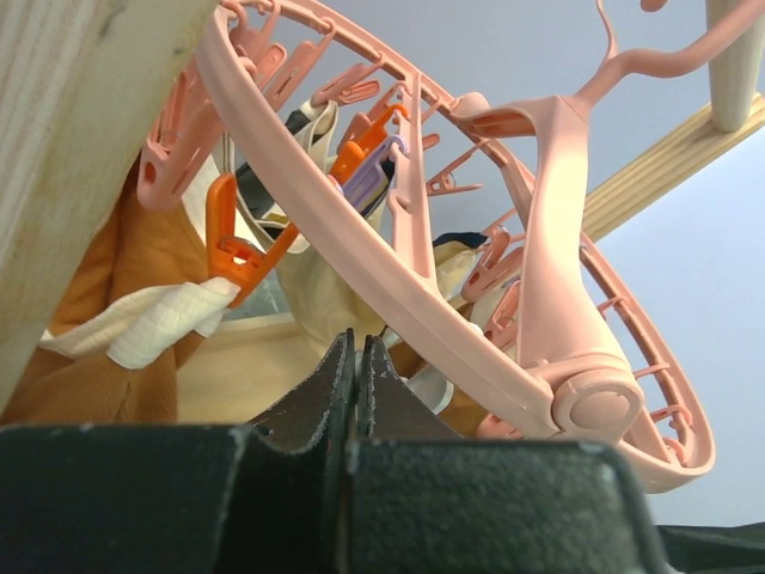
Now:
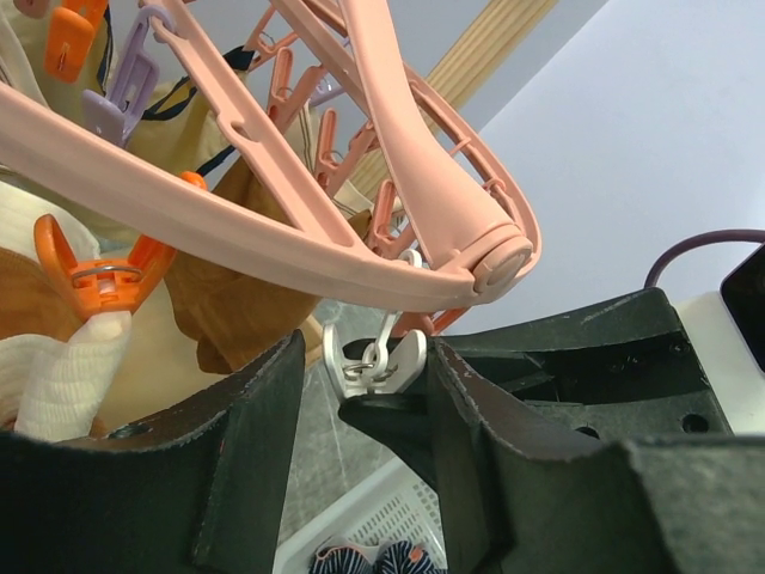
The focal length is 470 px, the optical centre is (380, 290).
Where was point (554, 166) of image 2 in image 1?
[670, 291]
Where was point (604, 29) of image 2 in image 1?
[741, 165]
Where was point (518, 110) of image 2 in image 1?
[638, 229]
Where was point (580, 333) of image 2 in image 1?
moved
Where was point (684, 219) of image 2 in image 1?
out of view
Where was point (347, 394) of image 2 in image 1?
moved
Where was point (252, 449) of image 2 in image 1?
on the gripper
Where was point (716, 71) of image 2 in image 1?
out of view
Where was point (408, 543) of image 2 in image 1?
out of view
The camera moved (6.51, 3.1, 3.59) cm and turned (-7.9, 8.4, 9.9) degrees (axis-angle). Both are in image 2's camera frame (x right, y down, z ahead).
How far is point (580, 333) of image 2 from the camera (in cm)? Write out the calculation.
Same point in image 1: it moved, so can't triangulate
Depth by eye ≈ 17.3 cm
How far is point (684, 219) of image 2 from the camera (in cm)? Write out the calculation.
Same point in image 1: out of view, so can't triangulate
Depth by eye ≈ 79.2 cm
